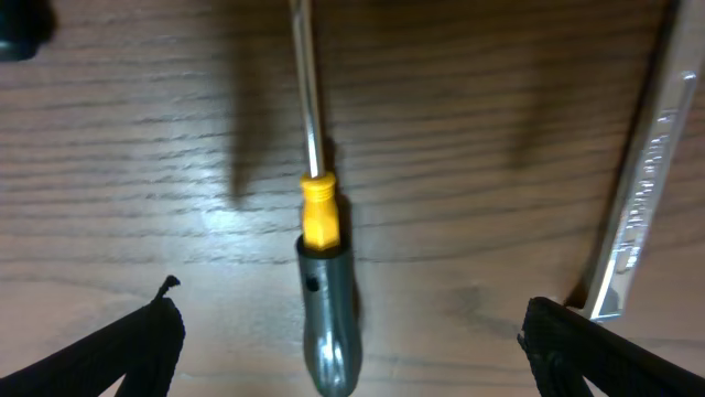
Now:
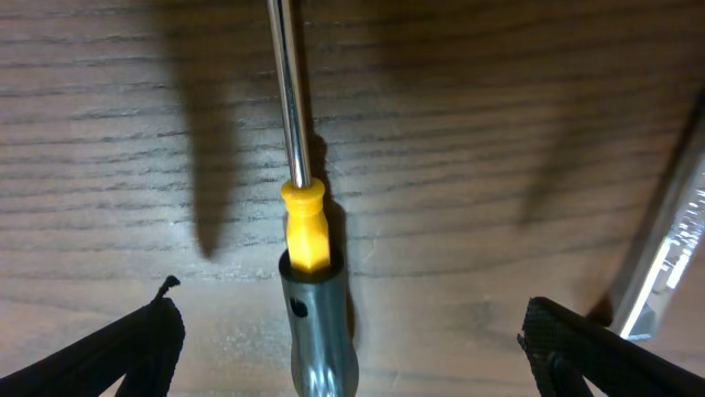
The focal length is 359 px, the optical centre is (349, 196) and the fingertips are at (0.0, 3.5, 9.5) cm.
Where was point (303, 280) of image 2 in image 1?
[316, 256]
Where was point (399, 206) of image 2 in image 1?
[397, 197]
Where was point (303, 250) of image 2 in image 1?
[317, 230]
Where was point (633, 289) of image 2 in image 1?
[600, 272]
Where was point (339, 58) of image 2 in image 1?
[348, 74]
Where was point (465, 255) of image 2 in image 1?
[453, 241]
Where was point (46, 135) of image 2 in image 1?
[112, 136]
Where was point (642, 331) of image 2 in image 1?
[611, 310]
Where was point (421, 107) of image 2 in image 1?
[413, 113]
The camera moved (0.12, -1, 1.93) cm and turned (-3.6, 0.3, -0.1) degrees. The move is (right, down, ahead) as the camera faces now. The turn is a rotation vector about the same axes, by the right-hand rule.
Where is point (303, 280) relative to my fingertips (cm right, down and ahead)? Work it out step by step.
In image 1: (316, 256)
Lens distortion: small
Corrected for the turn = (316, 256) rotated by (3.6, -0.3, 0.1) degrees = (314, 233)
Parallax in y = 233 - 280 = -47 px
Pixels from centre = 233 - 196 = 37 px
Depth = (focal length × move down - pixels from centre × move ahead) / parallax = (359 × (-1) - 37 × 1.93) / (-47) = (-359 - 71.41) / (-47) = -430.41 / (-47) = 9.2 cm
Right of the camera = (x - centre x) × depth / focal length = (303 - 349) × 9.2 / 359 = -1.2 cm
Down from the camera = (y - centre y) × depth / focal length = (280 - 196) × 9.2 / 359 = 2.2 cm
From the fingertips = (right, down, depth) - fingertips = (-1.2, 2.2, 9.2) - (0.0, 3.5, 9.5) = (-1.2, -1.3, -0.3) cm
Between the fingers? maybe
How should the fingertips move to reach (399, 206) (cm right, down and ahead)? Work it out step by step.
In image 1: (397, 197)
Lens distortion: small
Corrected for the turn = (397, 197) rotated by (3.6, -0.3, 0.1) degrees = (395, 175)
Parallax in y = 175 - 206 = -31 px
Pixels from centre = 175 - 196 = -21 px
Depth = (focal length × move down - pixels from centre × move ahead) / parallax = (359 × (-1) - (-21) × 1.93) / (-31) = (-359 - (-40.53)) / (-31) = -318.47 / (-31) = 10.3 cm
Right of the camera = (x - centre x) × depth / focal length = (399 - 349) × 10.3 / 359 = 1.4 cm
Down from the camera = (y - centre y) × depth / focal length = (206 - 196) × 10.3 / 359 = 0.3 cm
From the fingertips = (right, down, depth) - fingertips = (1.4, 0.3, 10.3) - (0.0, 3.5, 9.5) = (1.4, -3.2, 0.8) cm
Between the fingers? no
